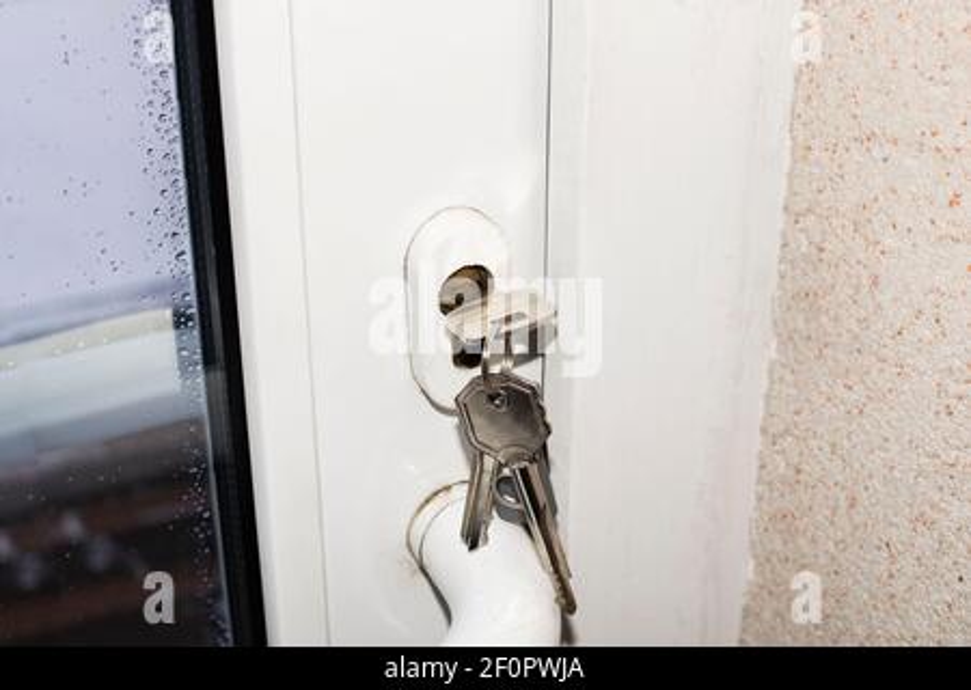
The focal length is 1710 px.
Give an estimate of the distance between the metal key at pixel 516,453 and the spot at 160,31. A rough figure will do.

approx. 144 mm

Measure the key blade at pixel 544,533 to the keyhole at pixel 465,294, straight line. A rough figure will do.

approx. 69 mm

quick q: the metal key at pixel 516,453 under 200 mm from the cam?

no

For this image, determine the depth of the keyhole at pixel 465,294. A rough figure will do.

approx. 469 mm

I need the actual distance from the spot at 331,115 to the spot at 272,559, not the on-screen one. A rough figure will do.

approx. 126 mm

